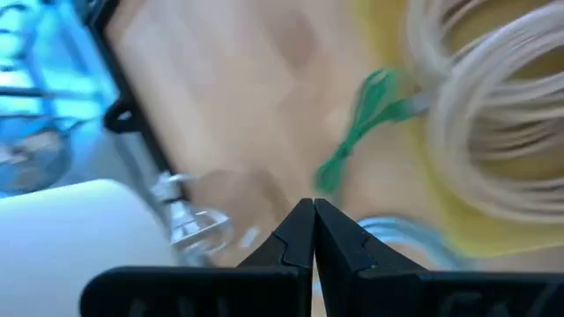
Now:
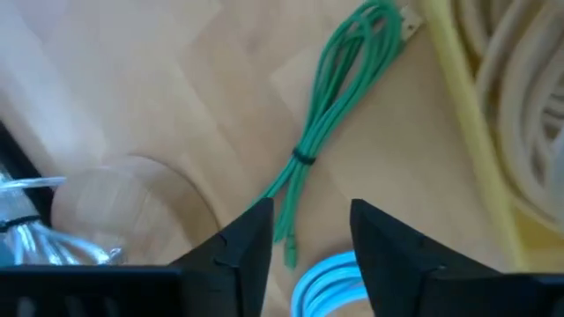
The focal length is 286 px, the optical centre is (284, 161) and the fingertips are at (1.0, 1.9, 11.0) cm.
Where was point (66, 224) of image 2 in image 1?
[200, 203]
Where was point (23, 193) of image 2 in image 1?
[176, 184]
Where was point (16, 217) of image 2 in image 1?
[174, 197]
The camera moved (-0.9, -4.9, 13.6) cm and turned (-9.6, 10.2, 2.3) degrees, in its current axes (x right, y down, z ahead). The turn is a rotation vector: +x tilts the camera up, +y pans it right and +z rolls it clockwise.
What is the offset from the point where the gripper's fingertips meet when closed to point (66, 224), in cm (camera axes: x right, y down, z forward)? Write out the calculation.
Match in image 1: (200, 203)
Lens distortion: small
With the camera's turn undone = (200, 203) rotated by (9.6, -10.2, -2.3) degrees = (143, 161)
Shift in x = 143 - 66 = 77 px
Pixels from centre = 143 - 284 = -141 px
Depth = (focal length * move right - pixels from centre * move ahead) / shift = (286 * (-0.9) - (-141) * 13.6) / 77 = (-257.4 - (-1917.6)) / 77 = 1660.2 / 77 = 21.6 cm
Right of the camera: about -16.7 cm
Down from the camera: about 4.9 cm
From the fingertips = (right, down, depth) - fingertips = (-16.7, 4.9, 21.6) - (1.0, 1.9, 11.0) = (-17.7, 3.0, 10.6) cm
Between the fingers? no
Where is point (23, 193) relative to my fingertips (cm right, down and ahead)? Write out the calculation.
Match in image 1: (176, 184)
Lens distortion: small
With the camera's turn undone = (176, 184) rotated by (9.6, -10.2, -2.3) degrees = (113, 142)
Shift in x = 113 - 23 = 90 px
Pixels from centre = 113 - 284 = -171 px
Depth = (focal length * move right - pixels from centre * move ahead) / shift = (286 * (-0.9) - (-171) * 13.6) / 90 = (-257.4 - (-2325.6)) / 90 = 2068.2 / 90 = 23.0 cm
Right of the camera: about -21.3 cm
Down from the camera: about 2.6 cm
From the fingertips = (right, down, depth) - fingertips = (-21.3, 2.6, 23.0) - (1.0, 1.9, 11.0) = (-22.3, 0.7, 12.0) cm
Between the fingers? no
